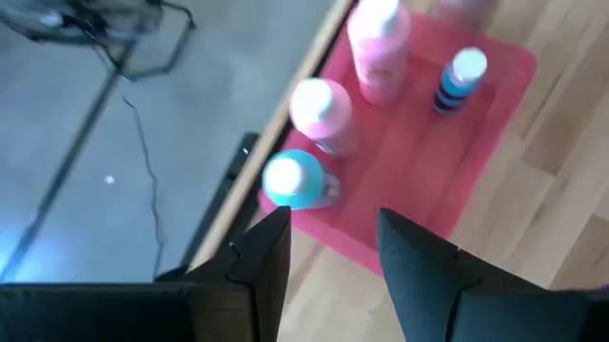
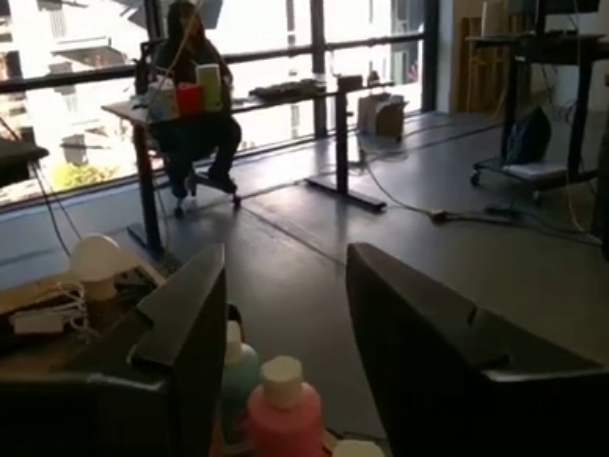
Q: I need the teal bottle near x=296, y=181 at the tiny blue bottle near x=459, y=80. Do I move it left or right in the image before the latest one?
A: Right
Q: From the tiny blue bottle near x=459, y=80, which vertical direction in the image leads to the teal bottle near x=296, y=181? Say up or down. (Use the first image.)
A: Down
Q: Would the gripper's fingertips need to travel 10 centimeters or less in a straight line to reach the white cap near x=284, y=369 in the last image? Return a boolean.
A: False
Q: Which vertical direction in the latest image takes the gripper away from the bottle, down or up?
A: Up
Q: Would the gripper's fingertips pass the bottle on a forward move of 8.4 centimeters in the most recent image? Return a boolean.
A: False
